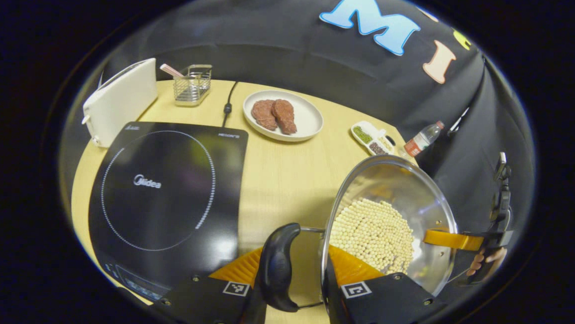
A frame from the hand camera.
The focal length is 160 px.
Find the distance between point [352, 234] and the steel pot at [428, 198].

180 millimeters

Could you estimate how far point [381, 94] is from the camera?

469 millimeters

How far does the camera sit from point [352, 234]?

183 millimeters

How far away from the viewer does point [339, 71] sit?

401 millimeters

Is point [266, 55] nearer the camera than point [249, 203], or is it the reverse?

point [249, 203]

